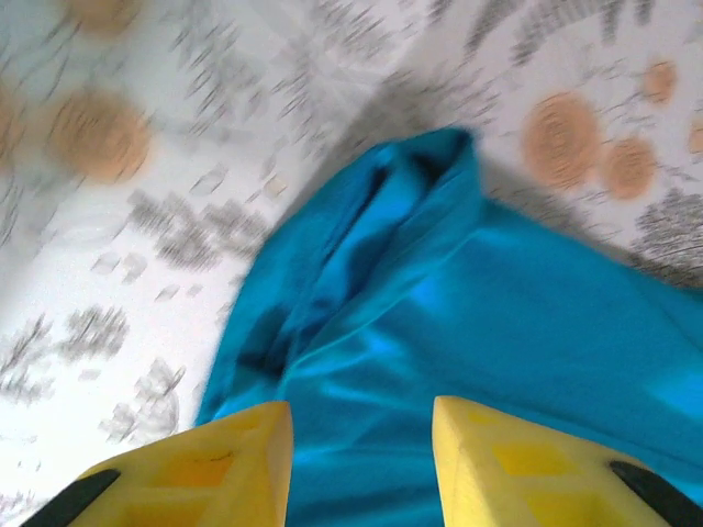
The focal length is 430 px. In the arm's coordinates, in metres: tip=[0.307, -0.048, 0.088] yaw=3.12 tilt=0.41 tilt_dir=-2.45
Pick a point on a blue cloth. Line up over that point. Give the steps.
Blue cloth: pixel (403, 291)
Spot straight below the gripper: (309, 335)
Gap right in the image ~ 0.031 m
Gap up in the image ~ 0.016 m
Image right, in the arm's axes = (cos(yaw), sin(yaw)) = (cos(3.12), sin(3.12)) = (-1.000, 0.022)
Image up, in the arm's axes = (-sin(yaw), cos(yaw)) = (-0.022, -1.000)
Move = gap right * image right + gap up * image up = 0.031 * (-1.000, 0.022) + 0.016 * (-0.022, -1.000) = (-0.031, -0.015) m
Goal = tip + move = (0.307, -0.048) + (-0.031, -0.015) = (0.276, -0.063) m
Length of the move = sqrt((-0.031)**2 + (-0.015)**2) = 0.034 m
Lined up already (within 0.02 m)? 0.034 >= 0.02, so no
